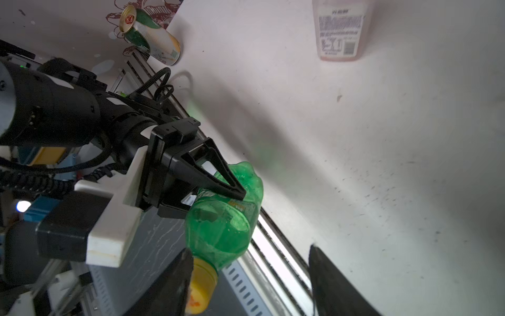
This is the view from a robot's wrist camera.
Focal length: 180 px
1. In the wrist camera image, what side-to-side and up-down translation aligns the tool tip with the yellow cap seen at (204, 277) (cm)? Tell me briefly.
3.2 cm to the left and 3.1 cm down should do it.
2. Is the green bottle seen at (221, 218) less than 11 cm away from the gripper tips or not? Yes or no?
Yes.
3. What's the camera's distance to the yellow cap seen at (204, 277) (cm)? Tell me briefly.
It's roughly 11.7 cm from the lens.
